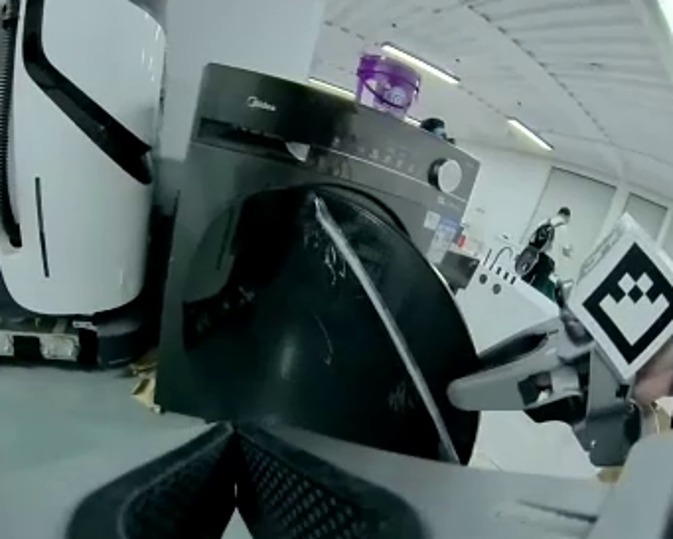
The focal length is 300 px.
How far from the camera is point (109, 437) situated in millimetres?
535

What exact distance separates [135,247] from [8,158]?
0.371 metres

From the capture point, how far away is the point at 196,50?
1.347 m

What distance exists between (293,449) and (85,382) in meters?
0.899

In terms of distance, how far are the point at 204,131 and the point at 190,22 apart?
5.006 feet

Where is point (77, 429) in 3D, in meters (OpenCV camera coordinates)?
(-0.618, 0.418, 0.498)

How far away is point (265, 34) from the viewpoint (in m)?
1.523

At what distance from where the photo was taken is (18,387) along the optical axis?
468 mm

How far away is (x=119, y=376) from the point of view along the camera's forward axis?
689 millimetres

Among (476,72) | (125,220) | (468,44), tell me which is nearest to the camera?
(125,220)

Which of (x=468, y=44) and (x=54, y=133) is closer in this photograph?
(x=54, y=133)

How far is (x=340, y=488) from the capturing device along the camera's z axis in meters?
0.069

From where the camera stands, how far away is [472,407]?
23.3cm

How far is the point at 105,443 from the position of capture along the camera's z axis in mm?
517

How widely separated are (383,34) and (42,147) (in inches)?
174.84

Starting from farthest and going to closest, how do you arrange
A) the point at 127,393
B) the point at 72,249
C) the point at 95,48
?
the point at 127,393 > the point at 72,249 > the point at 95,48

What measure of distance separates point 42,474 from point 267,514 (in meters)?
0.775

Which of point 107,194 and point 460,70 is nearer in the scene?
point 107,194

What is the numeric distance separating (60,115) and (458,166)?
0.800 metres

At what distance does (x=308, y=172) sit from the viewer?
1.680 ft

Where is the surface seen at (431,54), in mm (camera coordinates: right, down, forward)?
(1452, -2857, 3750)

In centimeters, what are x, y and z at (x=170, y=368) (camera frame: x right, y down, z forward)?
(-38.5, 24.3, 61.4)

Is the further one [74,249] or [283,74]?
[283,74]
